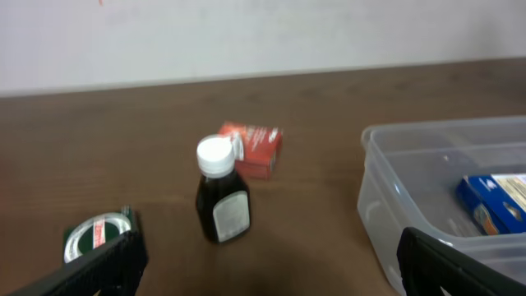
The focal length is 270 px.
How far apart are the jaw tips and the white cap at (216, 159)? Something like 0.123 m.
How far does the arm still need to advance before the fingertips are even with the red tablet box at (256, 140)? The red tablet box at (256, 140) is 0.248 m ahead.
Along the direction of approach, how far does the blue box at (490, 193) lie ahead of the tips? 0.155 m.
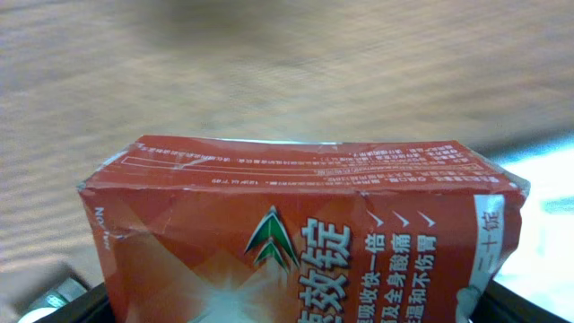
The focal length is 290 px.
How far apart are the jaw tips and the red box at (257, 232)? Something like 0.045 m.
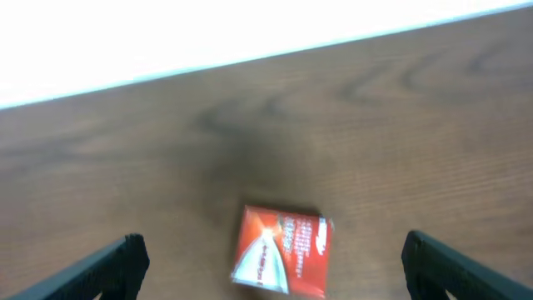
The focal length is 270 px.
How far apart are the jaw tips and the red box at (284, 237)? Something like 0.170 m.
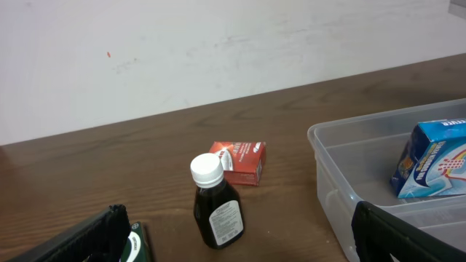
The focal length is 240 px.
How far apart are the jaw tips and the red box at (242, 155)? Something like 0.255 m.
